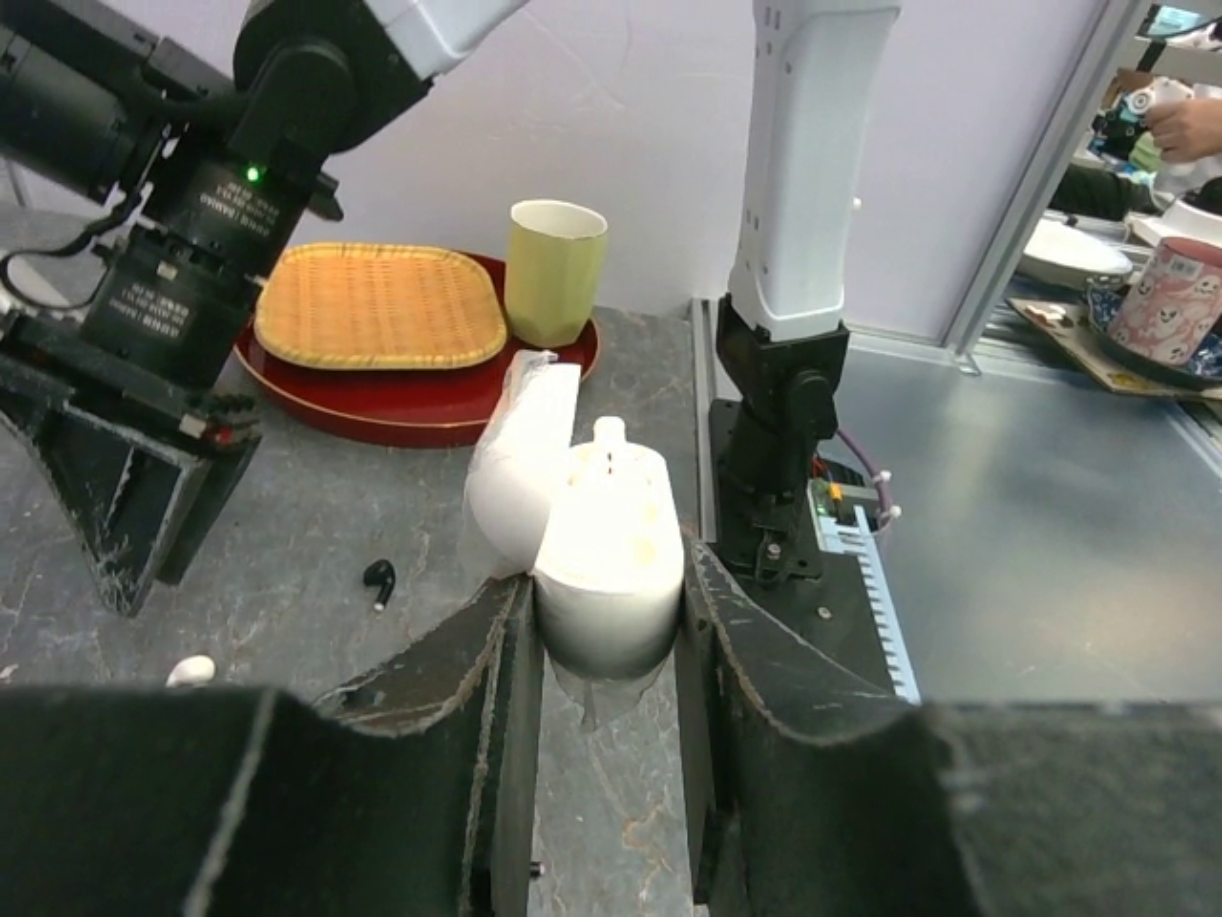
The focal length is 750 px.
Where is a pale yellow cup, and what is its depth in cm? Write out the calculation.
Pixel: (558, 239)
Opposite edges: (506, 270), (597, 277)
Size in the image = √((597 - 506)² + (277 - 270)²) = 91 px
Physical size ≈ 7.9 cm
Depth = focal length · physical size / size in the image = 750 · 7.9 / 91 = 65.1 cm
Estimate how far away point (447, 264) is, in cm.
72.1
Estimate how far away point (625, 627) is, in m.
0.112
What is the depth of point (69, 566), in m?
0.416
